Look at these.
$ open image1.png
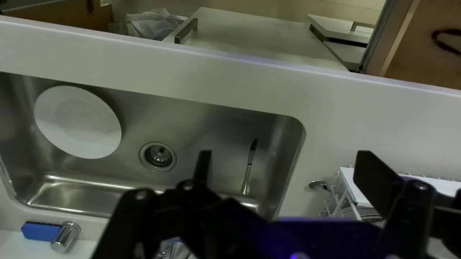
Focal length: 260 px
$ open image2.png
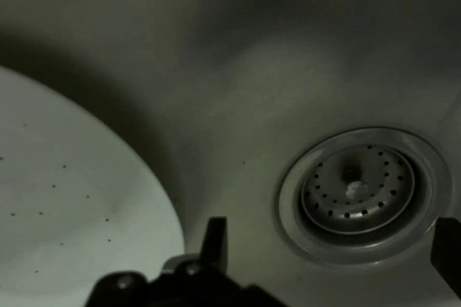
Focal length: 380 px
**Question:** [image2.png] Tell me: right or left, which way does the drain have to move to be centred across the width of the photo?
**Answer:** Left

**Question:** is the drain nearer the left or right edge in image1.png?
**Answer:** Left

